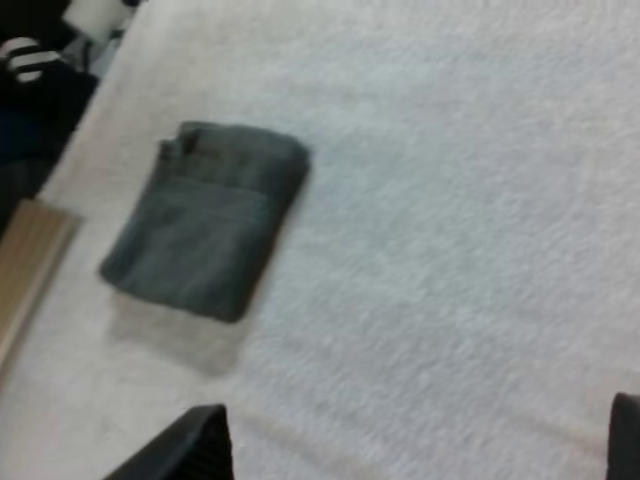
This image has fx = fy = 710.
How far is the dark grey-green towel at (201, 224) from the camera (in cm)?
51.4
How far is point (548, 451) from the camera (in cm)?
35.9
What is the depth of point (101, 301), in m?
0.58
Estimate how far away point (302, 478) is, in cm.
42.3
